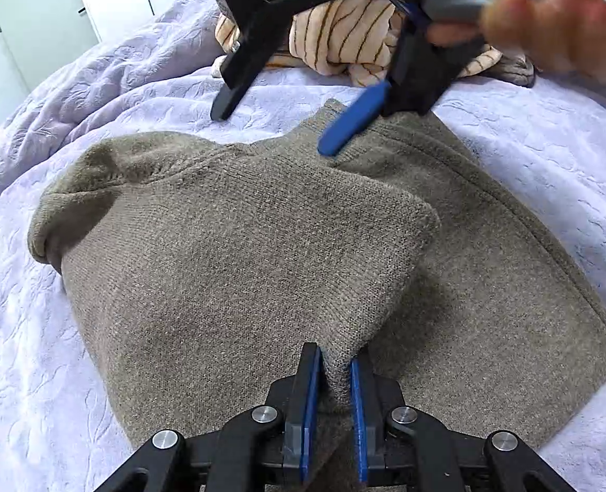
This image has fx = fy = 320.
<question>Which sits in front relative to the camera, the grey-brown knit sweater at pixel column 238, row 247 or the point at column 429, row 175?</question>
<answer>The grey-brown knit sweater at pixel column 238, row 247 sits closer.</answer>
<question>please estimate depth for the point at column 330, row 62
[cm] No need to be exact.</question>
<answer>About 32 cm.</answer>
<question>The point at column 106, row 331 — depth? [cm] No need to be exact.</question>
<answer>The depth is 14 cm.</answer>
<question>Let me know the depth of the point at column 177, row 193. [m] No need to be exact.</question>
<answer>About 0.16 m.</answer>
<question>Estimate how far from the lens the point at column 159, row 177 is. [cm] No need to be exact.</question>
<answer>About 17 cm from the camera.</answer>
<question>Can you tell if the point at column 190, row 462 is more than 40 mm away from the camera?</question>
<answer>yes</answer>
